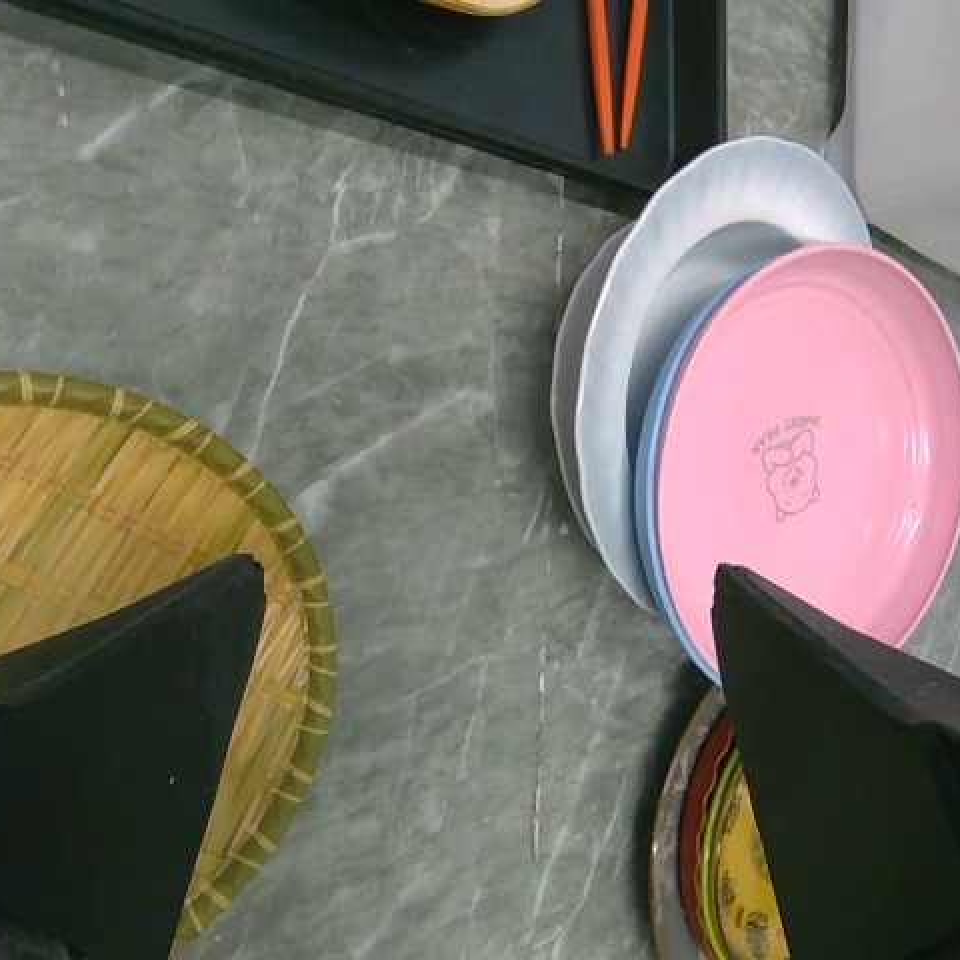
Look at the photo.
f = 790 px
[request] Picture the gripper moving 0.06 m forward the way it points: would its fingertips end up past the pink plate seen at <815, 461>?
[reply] No
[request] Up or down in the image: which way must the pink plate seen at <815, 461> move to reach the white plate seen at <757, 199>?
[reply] Up
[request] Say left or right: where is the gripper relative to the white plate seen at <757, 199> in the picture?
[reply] Left
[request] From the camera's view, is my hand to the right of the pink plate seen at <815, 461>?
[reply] No
